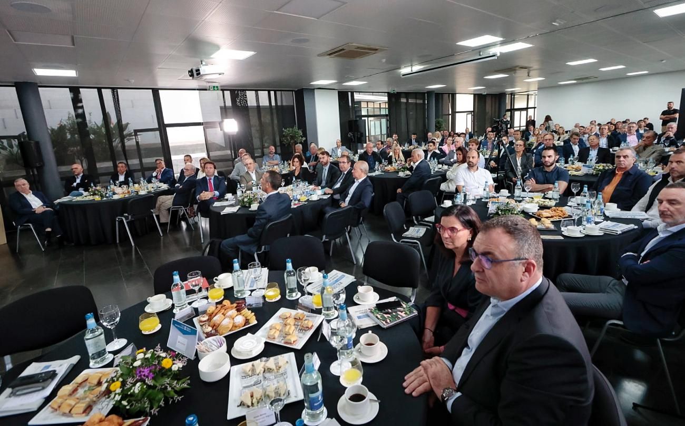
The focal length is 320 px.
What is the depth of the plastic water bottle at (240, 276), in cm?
229.5
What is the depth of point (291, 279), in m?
2.219
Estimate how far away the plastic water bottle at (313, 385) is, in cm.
123.4
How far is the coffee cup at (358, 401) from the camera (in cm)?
127.9
